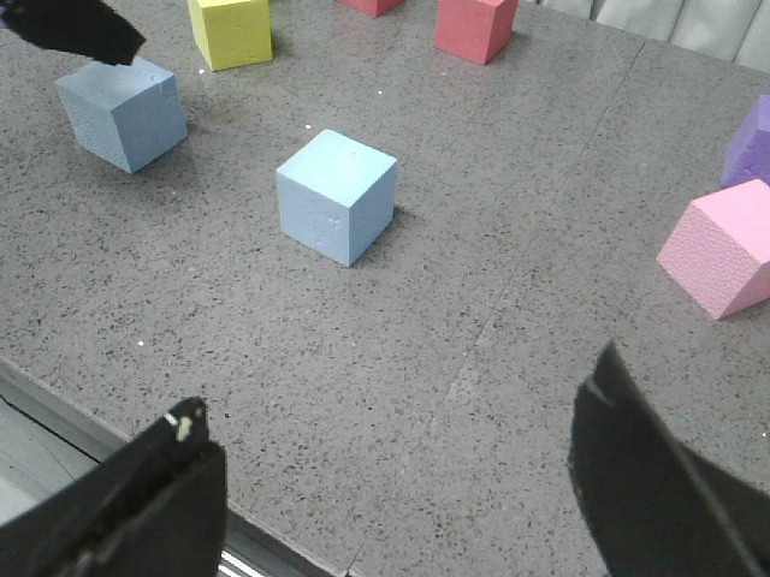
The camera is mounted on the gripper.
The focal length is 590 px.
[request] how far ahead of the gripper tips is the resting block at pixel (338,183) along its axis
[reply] It's 11.1 in.
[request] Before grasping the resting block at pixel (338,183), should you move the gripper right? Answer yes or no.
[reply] No.
